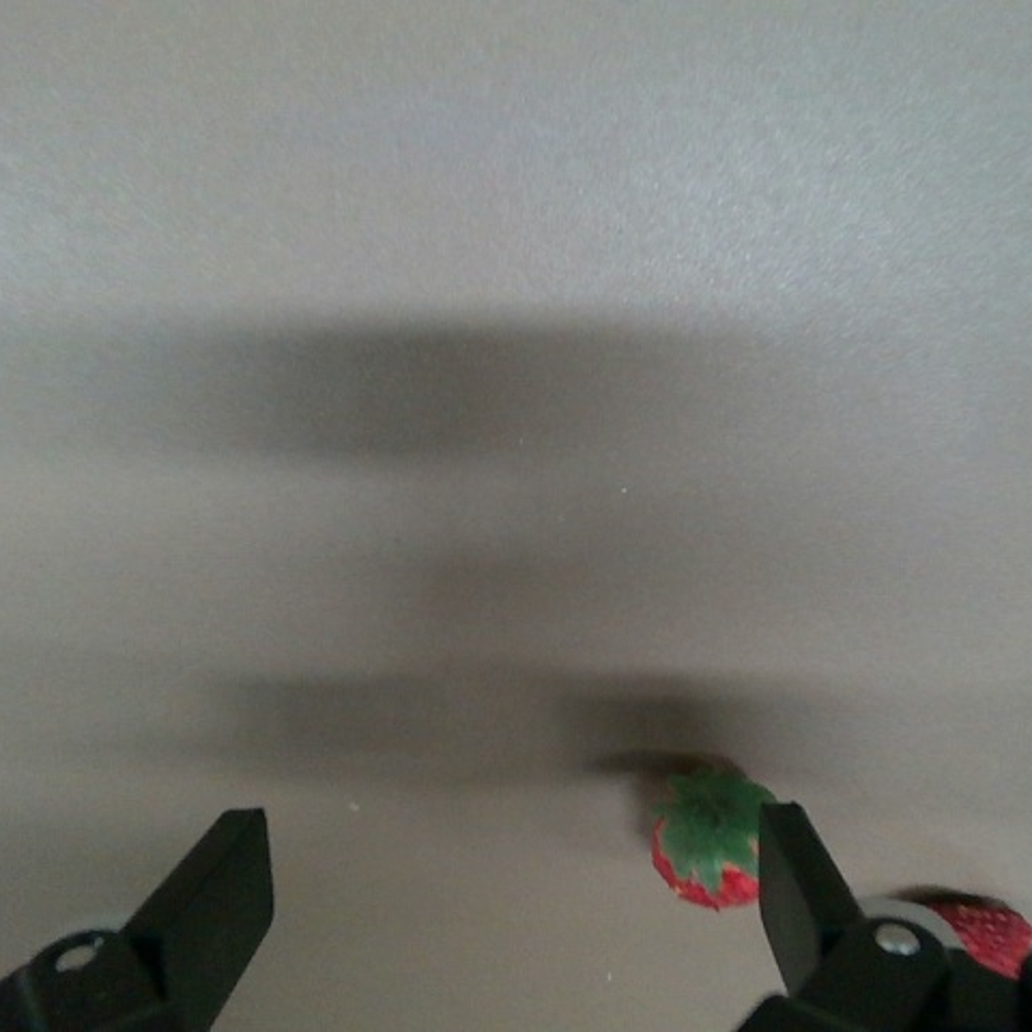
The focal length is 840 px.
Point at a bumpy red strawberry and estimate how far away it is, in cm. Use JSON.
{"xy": [706, 822], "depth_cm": 19.6}
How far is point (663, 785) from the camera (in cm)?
21.2
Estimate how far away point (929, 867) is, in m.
0.214
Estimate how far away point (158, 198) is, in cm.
17.9
